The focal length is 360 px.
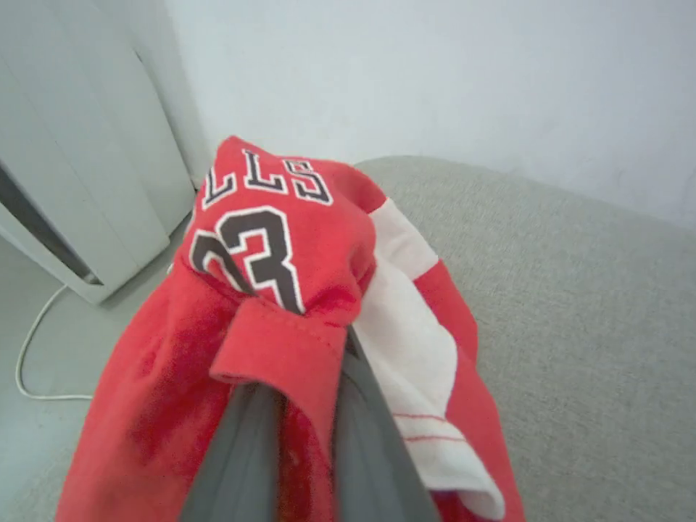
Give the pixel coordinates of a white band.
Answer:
(402, 333)

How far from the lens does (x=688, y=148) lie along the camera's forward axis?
348 mm

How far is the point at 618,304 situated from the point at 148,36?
779 millimetres

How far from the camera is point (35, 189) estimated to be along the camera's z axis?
512mm

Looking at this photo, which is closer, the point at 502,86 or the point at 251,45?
the point at 502,86

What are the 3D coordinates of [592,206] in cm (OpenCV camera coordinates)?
(20.5, -4.6, 31.1)

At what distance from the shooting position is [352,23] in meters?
0.435

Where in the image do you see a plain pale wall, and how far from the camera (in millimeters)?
(473, 88), 414 millimeters

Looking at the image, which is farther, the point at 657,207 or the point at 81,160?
the point at 81,160

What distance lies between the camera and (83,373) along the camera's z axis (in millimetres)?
631

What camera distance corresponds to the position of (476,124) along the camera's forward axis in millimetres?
437

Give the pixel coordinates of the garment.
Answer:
(279, 238)

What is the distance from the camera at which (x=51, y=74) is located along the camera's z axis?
18.81 inches

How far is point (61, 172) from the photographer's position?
53.9 cm

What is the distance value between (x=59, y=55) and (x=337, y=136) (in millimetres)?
420

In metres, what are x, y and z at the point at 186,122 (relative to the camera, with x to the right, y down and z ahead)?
(-0.334, -0.288, 0.720)

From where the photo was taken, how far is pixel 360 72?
0.470 m

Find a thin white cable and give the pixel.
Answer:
(23,350)

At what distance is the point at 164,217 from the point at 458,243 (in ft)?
2.404

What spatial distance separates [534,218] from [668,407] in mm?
161

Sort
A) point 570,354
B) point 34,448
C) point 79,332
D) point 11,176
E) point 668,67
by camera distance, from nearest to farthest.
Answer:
point 570,354 < point 668,67 < point 11,176 < point 34,448 < point 79,332
